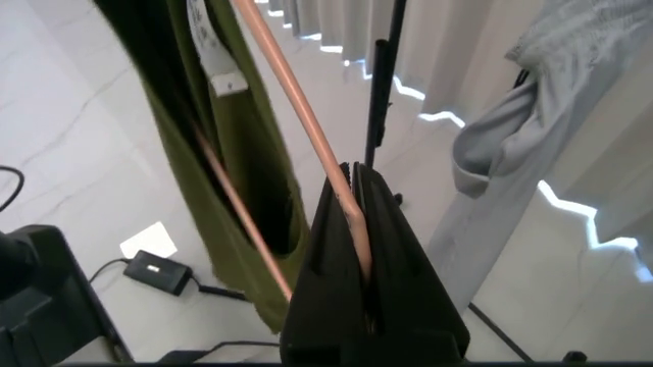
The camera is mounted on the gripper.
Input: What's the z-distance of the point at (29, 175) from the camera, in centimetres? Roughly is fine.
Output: 135 centimetres from the camera.
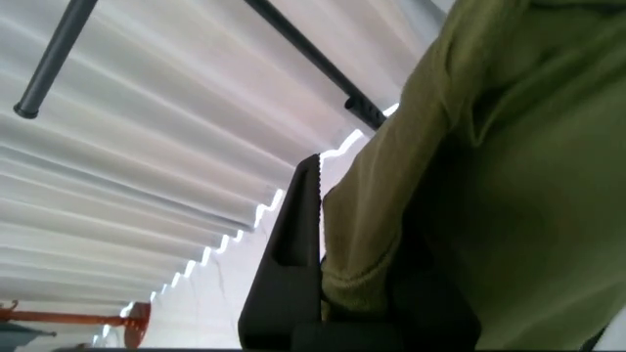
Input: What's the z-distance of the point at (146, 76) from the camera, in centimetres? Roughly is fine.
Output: 110 centimetres from the camera.
